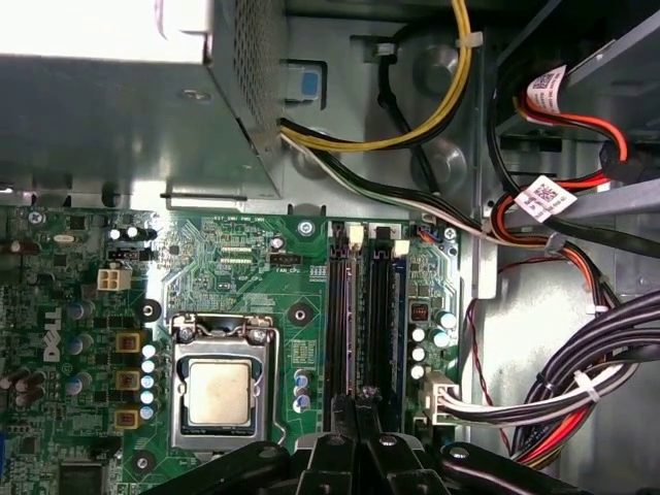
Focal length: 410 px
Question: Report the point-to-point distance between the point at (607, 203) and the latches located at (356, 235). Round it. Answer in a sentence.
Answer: I get 0.10 m.

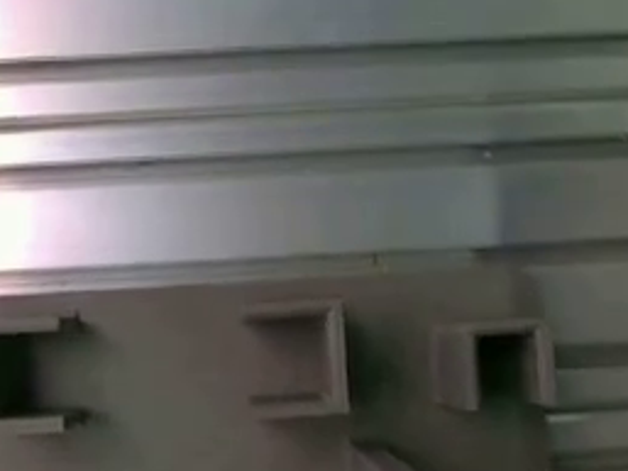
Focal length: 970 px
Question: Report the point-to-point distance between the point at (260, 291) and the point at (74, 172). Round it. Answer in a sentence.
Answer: I get 0.08 m.

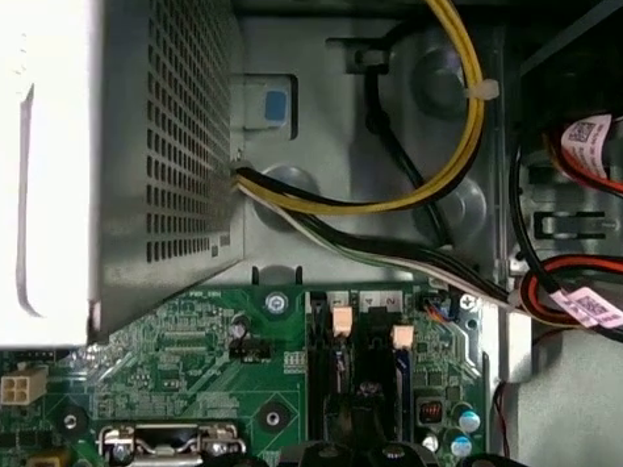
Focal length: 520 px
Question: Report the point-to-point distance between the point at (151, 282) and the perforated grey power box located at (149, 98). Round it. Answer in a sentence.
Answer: I get 0.03 m.

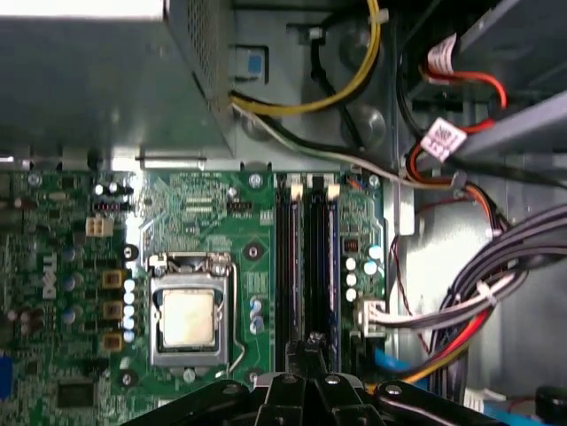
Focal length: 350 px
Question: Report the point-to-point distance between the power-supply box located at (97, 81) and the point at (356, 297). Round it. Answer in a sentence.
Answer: I get 0.17 m.

